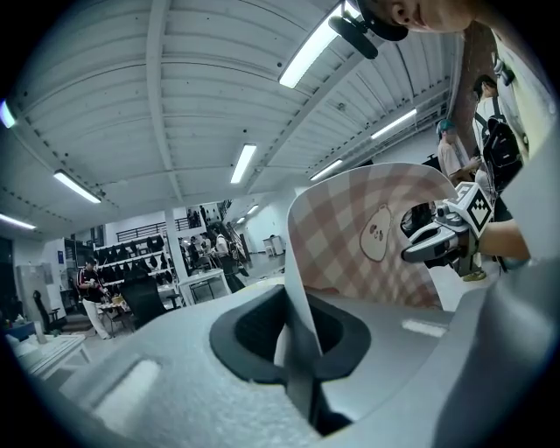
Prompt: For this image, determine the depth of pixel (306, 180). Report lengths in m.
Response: about 4.64 metres

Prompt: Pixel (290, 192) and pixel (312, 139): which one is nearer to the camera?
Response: pixel (312, 139)

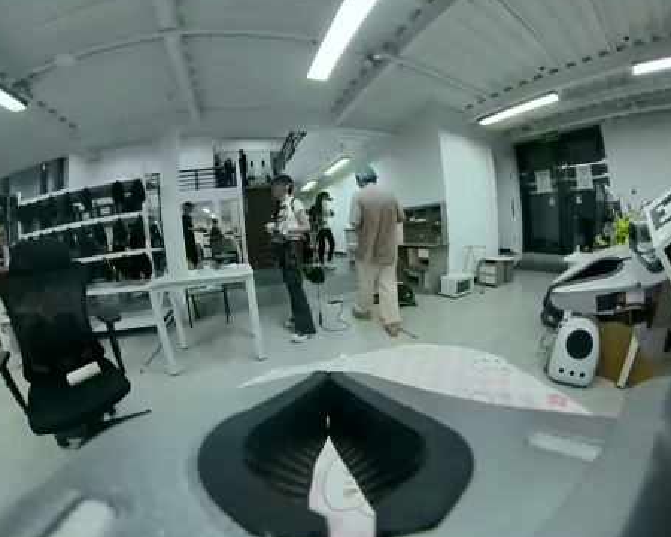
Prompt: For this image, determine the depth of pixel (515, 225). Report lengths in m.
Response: about 4.14 metres

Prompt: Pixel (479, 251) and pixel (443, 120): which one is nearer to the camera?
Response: pixel (443, 120)

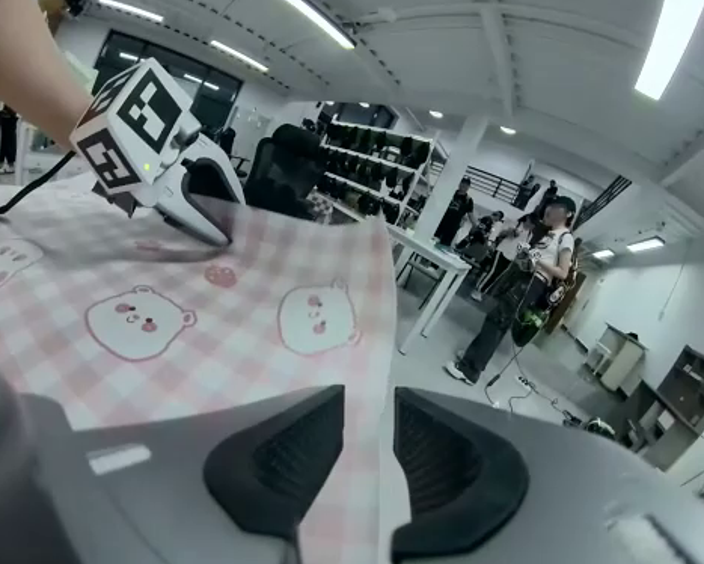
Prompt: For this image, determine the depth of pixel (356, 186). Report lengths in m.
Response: about 3.09 metres

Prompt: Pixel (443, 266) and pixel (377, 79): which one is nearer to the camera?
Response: pixel (443, 266)

